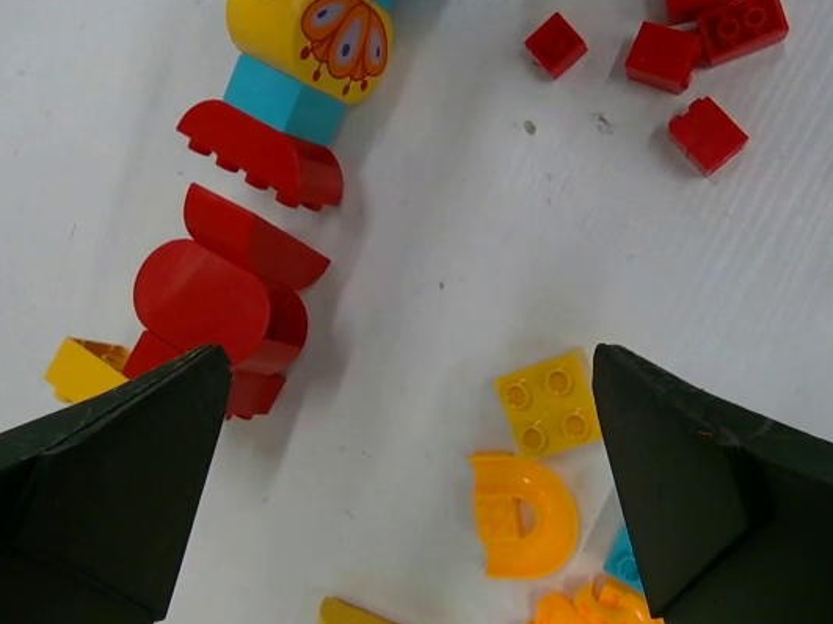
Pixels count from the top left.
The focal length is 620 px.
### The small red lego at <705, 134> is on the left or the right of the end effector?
right

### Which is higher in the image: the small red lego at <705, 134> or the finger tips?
the small red lego at <705, 134>

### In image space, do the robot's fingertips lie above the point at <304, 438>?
yes

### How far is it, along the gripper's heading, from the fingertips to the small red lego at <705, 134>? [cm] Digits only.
8.2

